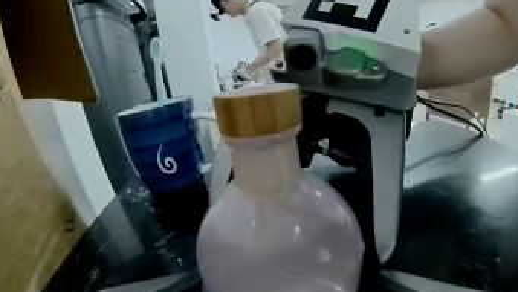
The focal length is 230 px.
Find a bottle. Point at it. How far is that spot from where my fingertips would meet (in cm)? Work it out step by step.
Where the fingertips would meet: at (296, 262), depth ≈ 11.0 cm
Bottle: at (281, 246), depth ≈ 6.6 cm
Ahead = object depth - fingertip depth = 6.6 - 11.0 = -4.4 cm
Right of the fingertips ≈ -0.8 cm
Down from the fingertips ≈ -2.6 cm
Total distance = √(ahead² + right² + down²) = √((-4.4)² + (-0.8)² + (-2.6)²) = 5.2 cm
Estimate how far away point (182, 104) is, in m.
0.19
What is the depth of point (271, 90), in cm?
6.4
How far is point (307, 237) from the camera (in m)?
0.07
